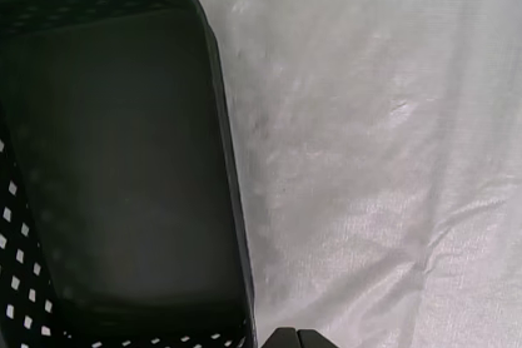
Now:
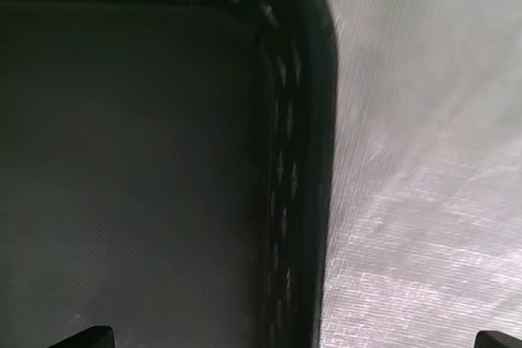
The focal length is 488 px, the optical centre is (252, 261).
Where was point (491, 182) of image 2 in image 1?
[355, 78]
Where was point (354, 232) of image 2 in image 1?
[277, 124]
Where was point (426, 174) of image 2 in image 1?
[313, 80]
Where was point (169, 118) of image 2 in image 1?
[161, 73]
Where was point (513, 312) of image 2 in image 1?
[392, 161]
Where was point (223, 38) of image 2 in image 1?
[181, 23]
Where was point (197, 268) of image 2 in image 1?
[191, 159]
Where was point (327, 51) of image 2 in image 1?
[204, 21]
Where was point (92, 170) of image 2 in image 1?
[125, 111]
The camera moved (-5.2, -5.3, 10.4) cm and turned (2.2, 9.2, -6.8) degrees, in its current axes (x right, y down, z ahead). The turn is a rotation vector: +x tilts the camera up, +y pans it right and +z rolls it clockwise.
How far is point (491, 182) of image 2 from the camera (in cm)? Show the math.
In image 1: (355, 78)
Lens distortion: small
Corrected for the turn = (355, 78) rotated by (-2.2, -9.2, 6.8) degrees = (293, 111)
Disparity in x = 293 − 491 = -198 px
Pixels from centre = 293 − 252 = 41 px
Depth = (focal length × move right − pixels from centre × move ahead) ÷ disparity = (488 × (-5.2) − 41 × 10.4) ÷ (-198) = (-2537.6 − 426.4) ÷ (-198) = -2964 ÷ (-198) = 15.0 cm
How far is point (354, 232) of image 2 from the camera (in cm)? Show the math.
In image 1: (277, 124)
Lens distortion: small
Corrected for the turn = (277, 124) rotated by (-2.2, -9.2, 6.8) degrees = (214, 143)
Disparity in x = 214 − 354 = -140 px
Pixels from centre = 214 − 252 = -38 px
Depth = (focal length × move right − pixels from centre × move ahead) ÷ disparity = (488 × (-5.2) − (-38) × 10.4) ÷ (-140) = (-2537.6 − (-395.2)) ÷ (-140) = -2142.4 ÷ (-140) = 15.3 cm
